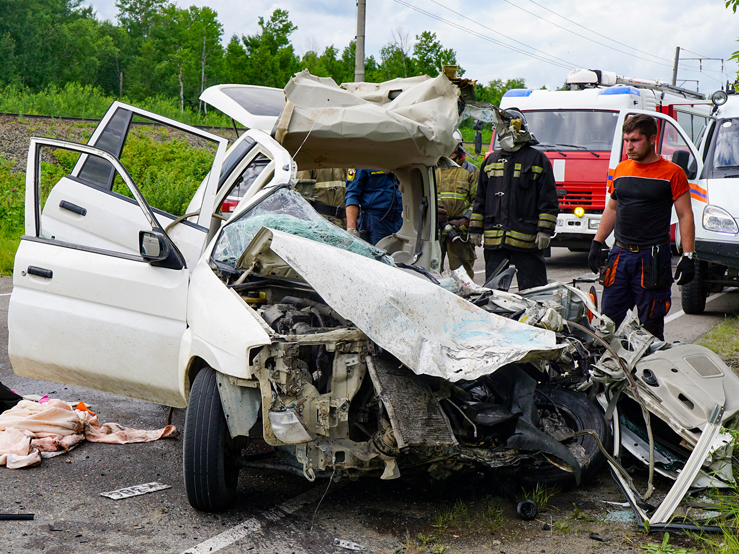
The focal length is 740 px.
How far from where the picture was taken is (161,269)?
400 centimetres

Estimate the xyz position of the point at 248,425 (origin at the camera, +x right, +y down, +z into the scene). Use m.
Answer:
(-0.52, 0.64, 3.15)

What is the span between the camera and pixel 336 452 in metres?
3.11

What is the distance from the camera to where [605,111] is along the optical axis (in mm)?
11372

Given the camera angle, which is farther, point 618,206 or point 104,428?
point 618,206

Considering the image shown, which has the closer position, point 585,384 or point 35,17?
point 585,384

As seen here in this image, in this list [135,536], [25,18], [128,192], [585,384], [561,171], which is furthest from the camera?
[25,18]

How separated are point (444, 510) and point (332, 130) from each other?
238cm

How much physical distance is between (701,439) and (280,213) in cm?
232

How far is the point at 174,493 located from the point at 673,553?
2.26 meters

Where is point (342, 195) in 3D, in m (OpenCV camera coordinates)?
(-0.28, -0.86, 7.78)

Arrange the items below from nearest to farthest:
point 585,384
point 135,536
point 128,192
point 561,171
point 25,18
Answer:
point 135,536, point 585,384, point 128,192, point 561,171, point 25,18

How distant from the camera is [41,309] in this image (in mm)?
4234

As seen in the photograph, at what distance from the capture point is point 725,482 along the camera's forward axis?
11.3ft

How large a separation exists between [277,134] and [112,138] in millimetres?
1293

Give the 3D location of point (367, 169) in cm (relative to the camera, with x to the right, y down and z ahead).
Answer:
(-2, -82, 560)

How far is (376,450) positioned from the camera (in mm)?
3112

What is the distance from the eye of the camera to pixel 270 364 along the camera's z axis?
122 inches

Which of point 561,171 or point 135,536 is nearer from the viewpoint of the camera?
point 135,536

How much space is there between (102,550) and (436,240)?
133 inches

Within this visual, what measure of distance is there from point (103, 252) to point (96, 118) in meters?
26.3

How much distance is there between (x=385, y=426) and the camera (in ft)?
10.2

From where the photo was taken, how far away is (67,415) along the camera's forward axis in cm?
430
